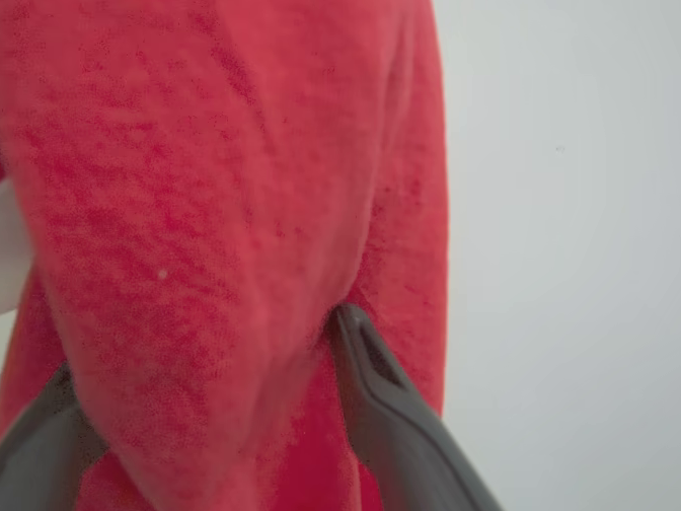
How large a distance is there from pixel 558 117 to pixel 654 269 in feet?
0.55

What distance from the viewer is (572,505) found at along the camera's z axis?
0.59m

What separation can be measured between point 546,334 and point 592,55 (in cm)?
27.4

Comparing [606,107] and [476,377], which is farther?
[476,377]

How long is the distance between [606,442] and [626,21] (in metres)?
0.40

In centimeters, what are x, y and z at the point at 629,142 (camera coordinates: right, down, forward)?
(25.7, -10.1, 50.5)

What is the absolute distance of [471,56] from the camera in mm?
565

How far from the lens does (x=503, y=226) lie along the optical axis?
579mm

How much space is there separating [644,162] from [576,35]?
0.13 metres

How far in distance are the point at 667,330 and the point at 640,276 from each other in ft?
0.18

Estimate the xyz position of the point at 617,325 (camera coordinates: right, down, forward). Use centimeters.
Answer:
(26.6, 7.0, 53.5)

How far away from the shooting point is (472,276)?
607 mm

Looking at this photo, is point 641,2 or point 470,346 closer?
point 641,2

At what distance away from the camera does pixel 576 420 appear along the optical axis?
0.57 m

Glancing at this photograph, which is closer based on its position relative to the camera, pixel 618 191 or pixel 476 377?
pixel 618 191

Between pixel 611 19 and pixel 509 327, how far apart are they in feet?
1.02

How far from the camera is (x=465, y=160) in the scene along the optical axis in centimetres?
58.8

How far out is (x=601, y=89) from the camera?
51.0cm

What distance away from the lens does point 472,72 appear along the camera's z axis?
56.9 centimetres

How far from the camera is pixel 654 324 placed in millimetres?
518

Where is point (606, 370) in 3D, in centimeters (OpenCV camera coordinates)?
(26.3, 11.7, 54.6)
